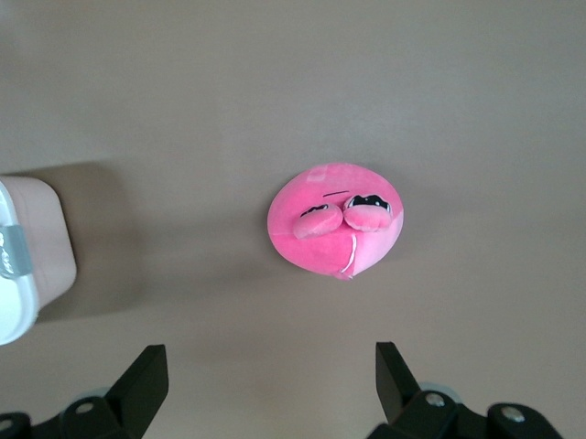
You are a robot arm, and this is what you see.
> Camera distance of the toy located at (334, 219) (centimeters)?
40 centimeters
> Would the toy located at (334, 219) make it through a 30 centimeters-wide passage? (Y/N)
Y
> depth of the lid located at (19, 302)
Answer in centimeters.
45 centimeters
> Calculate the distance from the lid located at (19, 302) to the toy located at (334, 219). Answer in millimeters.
413 millimeters
